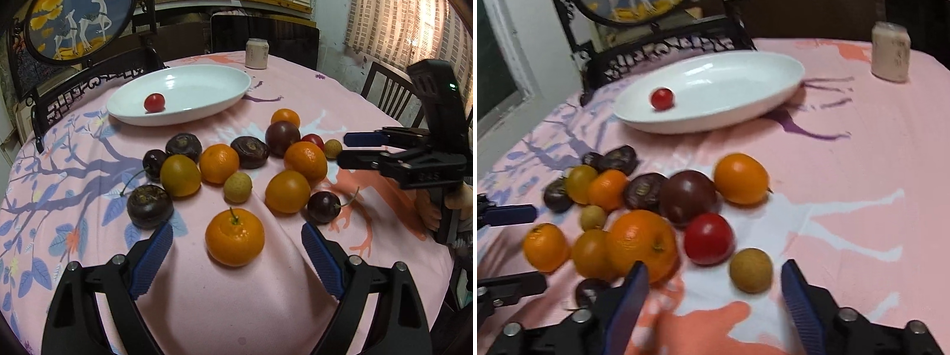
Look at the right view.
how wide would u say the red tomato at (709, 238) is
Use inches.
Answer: 1.2 inches
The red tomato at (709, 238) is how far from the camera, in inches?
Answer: 5.6 inches
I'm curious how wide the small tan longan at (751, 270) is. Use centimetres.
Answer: 2.4 centimetres
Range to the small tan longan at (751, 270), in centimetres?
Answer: 12.9 centimetres
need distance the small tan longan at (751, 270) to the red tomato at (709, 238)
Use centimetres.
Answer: 3.0 centimetres
